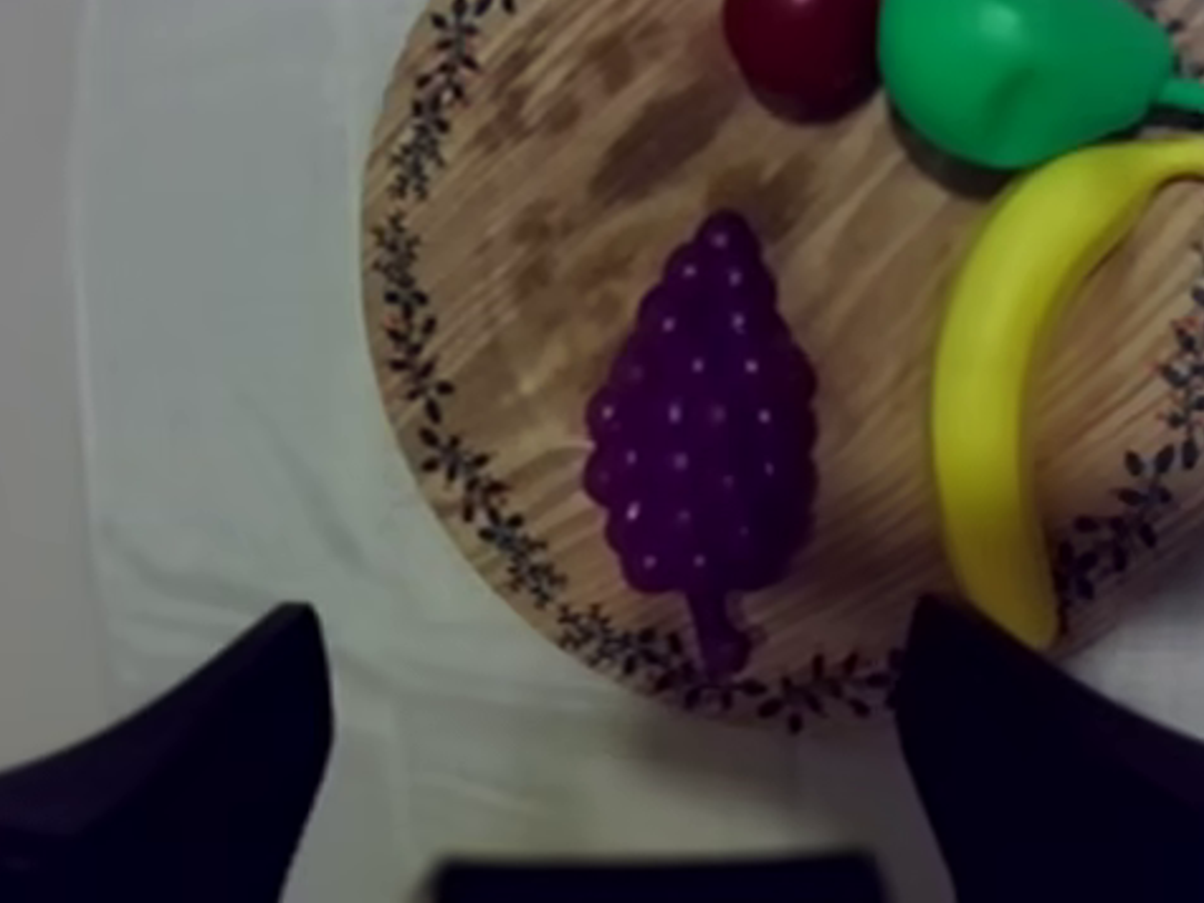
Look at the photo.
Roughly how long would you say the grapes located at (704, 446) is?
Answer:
It's 0.14 m long.
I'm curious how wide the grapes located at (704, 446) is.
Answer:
Something like 0.07 m.
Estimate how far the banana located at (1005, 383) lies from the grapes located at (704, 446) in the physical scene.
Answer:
Roughly 0.09 m in a straight line.
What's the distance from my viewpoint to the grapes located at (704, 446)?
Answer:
That's 0.28 m.
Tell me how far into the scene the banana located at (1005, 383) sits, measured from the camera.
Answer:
Approximately 0.25 m.
